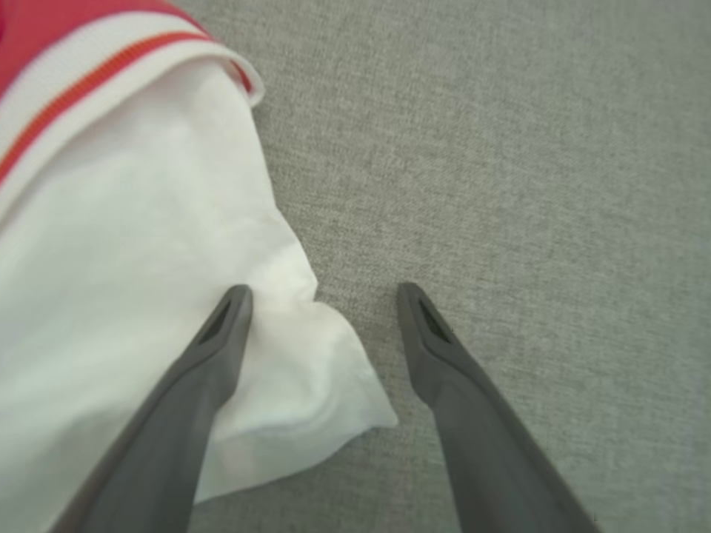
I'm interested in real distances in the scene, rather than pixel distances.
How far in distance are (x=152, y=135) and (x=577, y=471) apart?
0.142 metres

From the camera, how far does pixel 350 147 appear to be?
108 millimetres

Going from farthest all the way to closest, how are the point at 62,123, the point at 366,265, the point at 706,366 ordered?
the point at 706,366 > the point at 366,265 > the point at 62,123

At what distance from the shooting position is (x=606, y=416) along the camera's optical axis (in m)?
0.113

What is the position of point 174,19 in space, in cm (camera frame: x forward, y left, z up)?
(7.4, 3.9, 5.4)

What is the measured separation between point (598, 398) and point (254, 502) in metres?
0.100

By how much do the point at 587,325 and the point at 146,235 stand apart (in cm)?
12.6

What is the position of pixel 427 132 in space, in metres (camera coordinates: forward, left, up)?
(0.116, -0.022, 0.041)

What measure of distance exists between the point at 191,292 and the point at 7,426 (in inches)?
1.96

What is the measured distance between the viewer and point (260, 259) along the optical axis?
0.095 meters

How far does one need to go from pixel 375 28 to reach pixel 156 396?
4.90 inches

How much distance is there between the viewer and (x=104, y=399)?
0.257 feet

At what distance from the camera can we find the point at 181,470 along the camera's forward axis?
62 millimetres

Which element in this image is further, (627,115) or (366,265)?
(627,115)

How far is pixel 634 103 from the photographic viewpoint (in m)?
0.141

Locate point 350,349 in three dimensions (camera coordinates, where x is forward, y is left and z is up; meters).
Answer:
(0.090, 0.001, -0.020)

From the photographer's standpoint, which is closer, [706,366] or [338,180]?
[338,180]

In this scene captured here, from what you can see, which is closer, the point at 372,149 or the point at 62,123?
the point at 62,123

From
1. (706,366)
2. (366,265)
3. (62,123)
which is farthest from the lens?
(706,366)

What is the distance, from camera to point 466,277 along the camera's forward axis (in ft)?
0.360

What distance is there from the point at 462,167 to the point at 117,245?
0.099m

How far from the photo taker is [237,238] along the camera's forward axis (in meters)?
0.092

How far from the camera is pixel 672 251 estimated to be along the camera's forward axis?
130 millimetres
